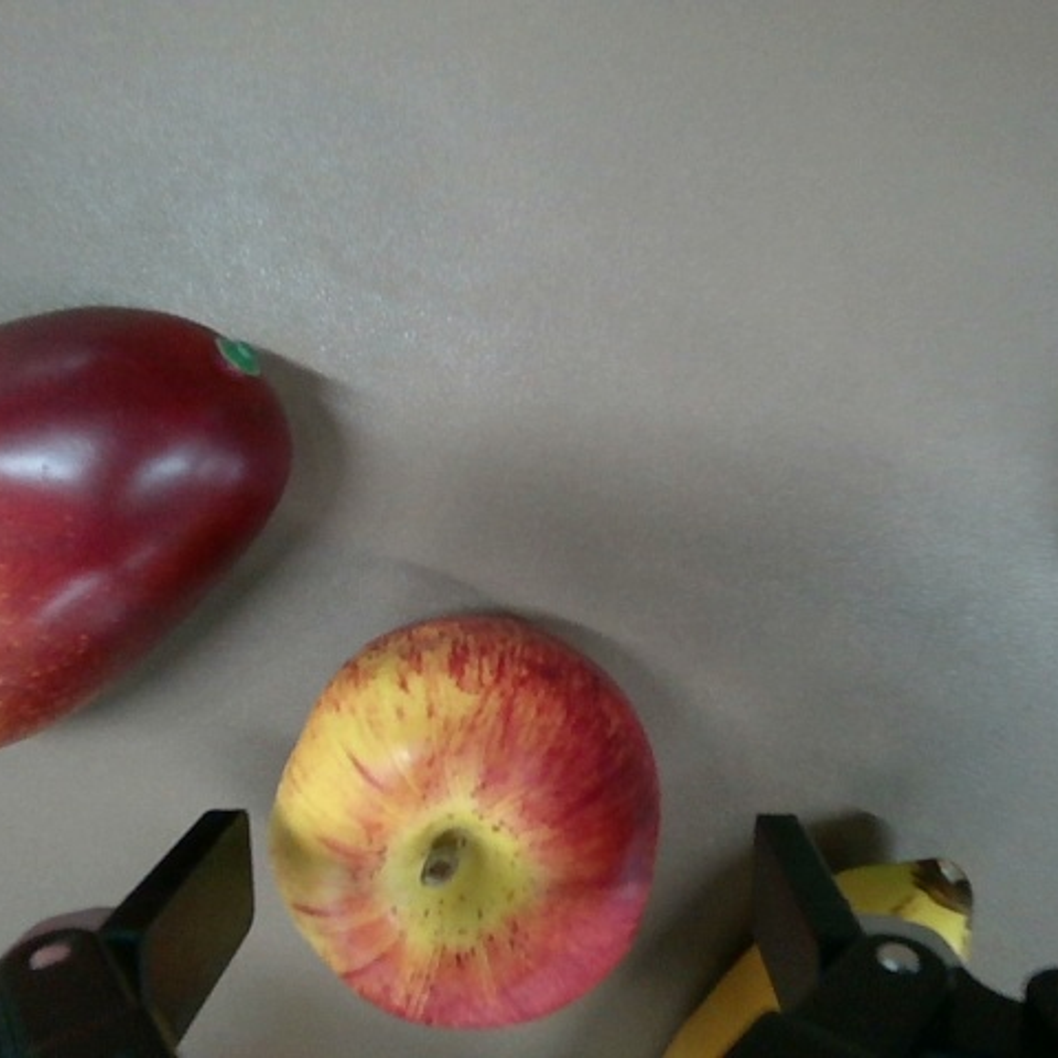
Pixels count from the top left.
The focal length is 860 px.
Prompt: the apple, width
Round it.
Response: 7 cm or so.

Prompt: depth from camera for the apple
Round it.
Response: Close to 15 cm.

